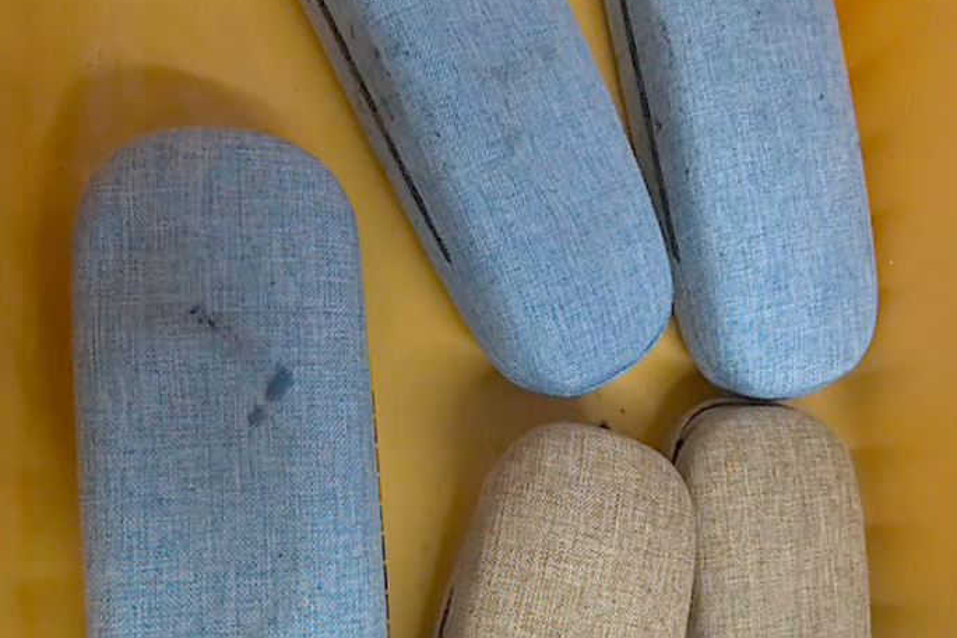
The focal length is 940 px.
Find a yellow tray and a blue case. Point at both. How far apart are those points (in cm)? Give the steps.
Yellow tray: at (105, 21), depth ~ 21.8 cm
Blue case: at (235, 585), depth ~ 18.9 cm
Gap across the image ~ 12.5 cm
Depth gap = 21.8 - 18.9 = 2.9 cm
Straight-line distance = sqrt(gap across the image**2 + depth gap**2) = sqrt(12.5**2 + 2.9**2) = 12.8 cm
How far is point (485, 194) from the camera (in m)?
0.213
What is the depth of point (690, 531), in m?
0.233
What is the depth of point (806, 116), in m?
0.250
